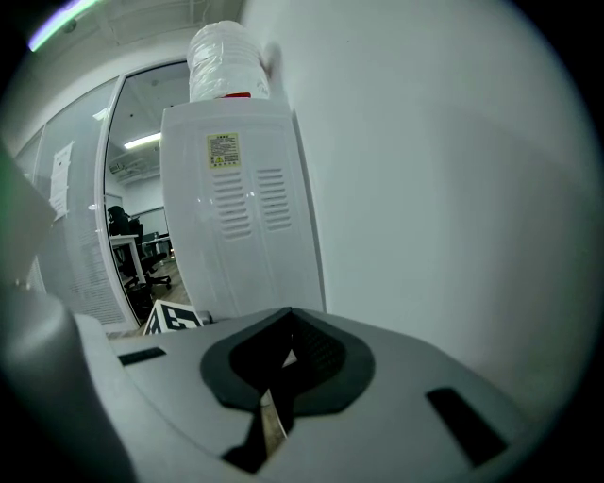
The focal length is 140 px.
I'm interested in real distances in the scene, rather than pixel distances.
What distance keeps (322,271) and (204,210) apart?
0.861 ft

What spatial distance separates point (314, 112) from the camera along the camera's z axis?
0.205 meters

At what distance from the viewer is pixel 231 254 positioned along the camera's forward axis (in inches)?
9.29

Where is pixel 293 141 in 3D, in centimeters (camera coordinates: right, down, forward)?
(-0.9, -20.8, 26.4)

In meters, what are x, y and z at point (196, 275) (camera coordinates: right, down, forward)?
(-0.179, 0.063, 0.216)

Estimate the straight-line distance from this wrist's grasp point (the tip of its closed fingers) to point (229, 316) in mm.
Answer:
207

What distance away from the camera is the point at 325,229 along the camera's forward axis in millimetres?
273

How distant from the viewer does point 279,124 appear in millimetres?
248

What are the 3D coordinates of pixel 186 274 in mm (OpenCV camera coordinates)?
(-197, 61, 210)

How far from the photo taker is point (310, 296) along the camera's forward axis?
1.006 feet

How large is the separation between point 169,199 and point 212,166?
9.4 cm

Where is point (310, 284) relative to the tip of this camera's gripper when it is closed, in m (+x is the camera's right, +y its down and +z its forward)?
(0.032, 0.044, 0.197)

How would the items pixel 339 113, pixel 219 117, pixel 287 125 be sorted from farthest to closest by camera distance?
pixel 287 125
pixel 219 117
pixel 339 113

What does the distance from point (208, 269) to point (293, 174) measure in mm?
238

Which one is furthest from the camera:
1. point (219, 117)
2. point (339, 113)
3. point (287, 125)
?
point (287, 125)

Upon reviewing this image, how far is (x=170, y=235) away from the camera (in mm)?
193

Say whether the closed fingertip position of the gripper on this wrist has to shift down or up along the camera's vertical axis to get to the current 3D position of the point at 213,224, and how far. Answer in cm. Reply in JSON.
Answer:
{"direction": "up", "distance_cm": 7.9}

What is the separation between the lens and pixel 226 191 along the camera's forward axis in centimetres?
22.2

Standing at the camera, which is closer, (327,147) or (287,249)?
(327,147)

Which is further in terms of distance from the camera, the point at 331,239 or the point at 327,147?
the point at 331,239

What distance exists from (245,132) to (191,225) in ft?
0.645

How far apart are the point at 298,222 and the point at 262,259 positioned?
10.1cm

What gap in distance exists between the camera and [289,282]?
0.284m

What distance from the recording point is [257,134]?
0.230m

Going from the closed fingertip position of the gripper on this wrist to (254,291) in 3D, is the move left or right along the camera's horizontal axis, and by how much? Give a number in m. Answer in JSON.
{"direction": "left", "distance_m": 0.077}

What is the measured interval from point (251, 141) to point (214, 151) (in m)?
0.069
